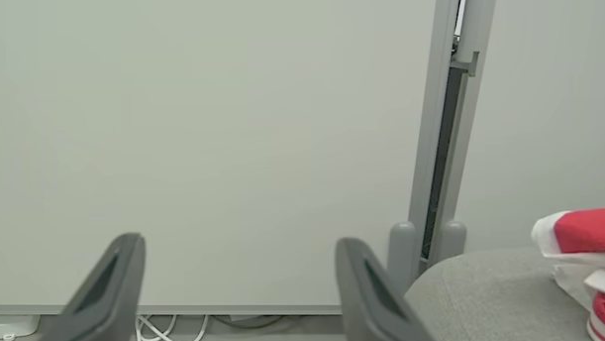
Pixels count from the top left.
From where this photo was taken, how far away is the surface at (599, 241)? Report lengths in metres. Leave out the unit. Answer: 0.346
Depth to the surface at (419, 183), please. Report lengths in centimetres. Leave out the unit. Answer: 77.4
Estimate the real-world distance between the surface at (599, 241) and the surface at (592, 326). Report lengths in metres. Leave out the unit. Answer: 0.060
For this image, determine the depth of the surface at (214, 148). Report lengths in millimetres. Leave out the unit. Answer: 729
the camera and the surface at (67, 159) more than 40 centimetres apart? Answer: yes
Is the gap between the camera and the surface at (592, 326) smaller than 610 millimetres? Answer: yes
